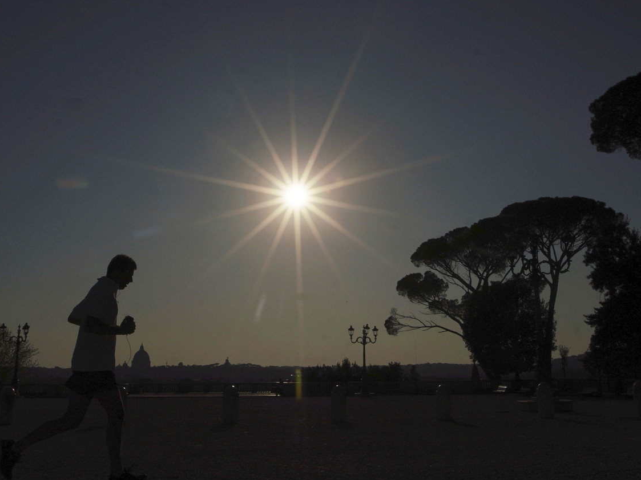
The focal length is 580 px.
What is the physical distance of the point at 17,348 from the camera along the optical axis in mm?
33818

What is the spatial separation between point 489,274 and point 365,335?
10135mm

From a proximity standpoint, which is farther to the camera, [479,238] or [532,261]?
[479,238]

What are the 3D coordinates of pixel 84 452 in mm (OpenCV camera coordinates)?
(-2925, 2640, 7191)

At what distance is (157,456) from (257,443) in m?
1.96

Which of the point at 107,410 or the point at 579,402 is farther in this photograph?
the point at 579,402

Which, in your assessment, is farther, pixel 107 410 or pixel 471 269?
pixel 471 269

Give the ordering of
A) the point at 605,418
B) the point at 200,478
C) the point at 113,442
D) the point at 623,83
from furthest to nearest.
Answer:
the point at 623,83 > the point at 605,418 > the point at 200,478 > the point at 113,442

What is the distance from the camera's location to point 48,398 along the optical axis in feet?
100.0

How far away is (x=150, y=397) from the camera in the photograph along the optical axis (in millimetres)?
30024

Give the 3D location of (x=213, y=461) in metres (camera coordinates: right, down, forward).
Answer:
(-1.19, 2.47, 6.45)

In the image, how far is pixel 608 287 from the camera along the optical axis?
2806 cm

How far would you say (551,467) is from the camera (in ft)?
19.3

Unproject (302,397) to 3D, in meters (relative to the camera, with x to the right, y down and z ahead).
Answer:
(-0.97, 8.43, 30.93)

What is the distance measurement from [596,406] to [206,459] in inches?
644

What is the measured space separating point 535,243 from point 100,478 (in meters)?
33.0

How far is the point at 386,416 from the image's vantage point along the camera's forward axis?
14.6 meters

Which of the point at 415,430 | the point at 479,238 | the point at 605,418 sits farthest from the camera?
the point at 479,238

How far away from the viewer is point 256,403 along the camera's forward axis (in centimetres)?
2287

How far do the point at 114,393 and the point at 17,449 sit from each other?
75cm

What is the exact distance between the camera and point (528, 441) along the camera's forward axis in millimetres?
8360

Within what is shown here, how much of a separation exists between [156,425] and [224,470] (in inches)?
267

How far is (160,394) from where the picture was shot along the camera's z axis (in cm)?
3687
